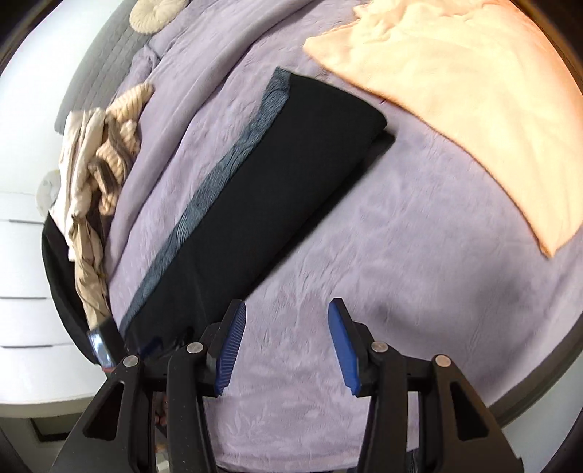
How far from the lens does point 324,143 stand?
18.0cm

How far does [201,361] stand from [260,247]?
0.498 ft

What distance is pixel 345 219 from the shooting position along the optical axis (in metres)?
0.182

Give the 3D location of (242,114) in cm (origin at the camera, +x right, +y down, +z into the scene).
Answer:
(-5.7, -17.2, 24.8)

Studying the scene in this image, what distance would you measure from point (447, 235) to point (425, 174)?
5.0 centimetres

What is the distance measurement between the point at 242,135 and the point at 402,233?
20.8 cm

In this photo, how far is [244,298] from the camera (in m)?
0.238

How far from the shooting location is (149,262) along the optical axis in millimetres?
354

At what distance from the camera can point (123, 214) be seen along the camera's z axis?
1.388ft

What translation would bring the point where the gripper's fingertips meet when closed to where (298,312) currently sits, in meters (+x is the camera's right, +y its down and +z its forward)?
(0.010, 0.023, 0.069)

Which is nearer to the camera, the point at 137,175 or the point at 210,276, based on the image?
the point at 210,276

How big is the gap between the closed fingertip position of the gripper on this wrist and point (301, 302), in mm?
70

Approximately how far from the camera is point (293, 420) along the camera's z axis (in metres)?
0.190

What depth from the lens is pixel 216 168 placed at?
264 mm

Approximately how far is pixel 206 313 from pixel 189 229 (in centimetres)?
11.7

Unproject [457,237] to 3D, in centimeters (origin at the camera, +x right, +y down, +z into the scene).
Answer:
(12.0, -0.7, 12.3)

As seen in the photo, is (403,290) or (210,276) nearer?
(403,290)

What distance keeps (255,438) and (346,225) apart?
28.4 cm

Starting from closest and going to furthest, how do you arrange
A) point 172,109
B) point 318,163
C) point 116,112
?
point 318,163
point 172,109
point 116,112

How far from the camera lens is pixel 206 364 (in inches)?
2.77

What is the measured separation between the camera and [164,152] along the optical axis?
0.335 meters

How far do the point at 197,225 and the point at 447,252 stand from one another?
275mm

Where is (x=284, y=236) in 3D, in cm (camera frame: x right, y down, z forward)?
(-0.2, -1.0, 20.2)

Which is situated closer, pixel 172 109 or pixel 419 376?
pixel 419 376

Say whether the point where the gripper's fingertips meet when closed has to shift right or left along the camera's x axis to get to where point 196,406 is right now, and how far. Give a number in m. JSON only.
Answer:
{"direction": "left", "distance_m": 0.027}

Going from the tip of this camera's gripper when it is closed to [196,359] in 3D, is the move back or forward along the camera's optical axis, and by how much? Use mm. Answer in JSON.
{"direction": "back", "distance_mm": 60}

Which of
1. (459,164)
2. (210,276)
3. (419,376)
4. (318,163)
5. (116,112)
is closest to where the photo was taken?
(419,376)
